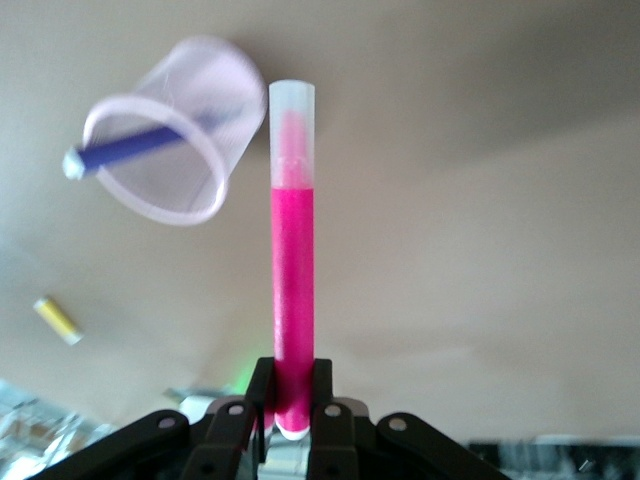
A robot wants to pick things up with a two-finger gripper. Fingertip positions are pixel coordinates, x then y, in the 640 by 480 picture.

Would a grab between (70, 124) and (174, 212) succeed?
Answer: No

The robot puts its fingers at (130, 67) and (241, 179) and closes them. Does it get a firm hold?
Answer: Yes

